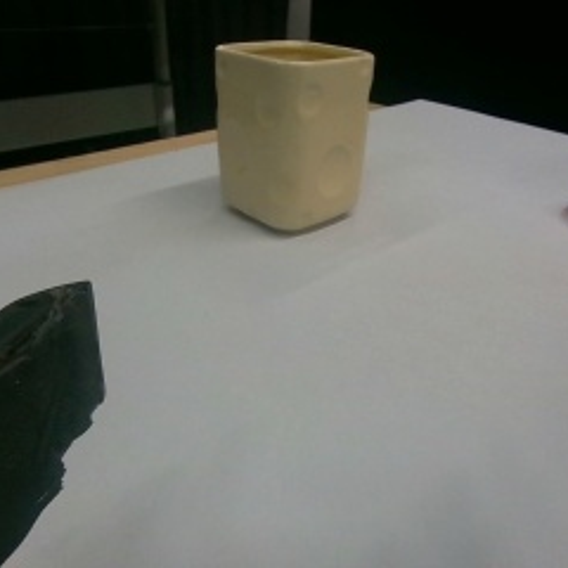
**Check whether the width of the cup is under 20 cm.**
Yes

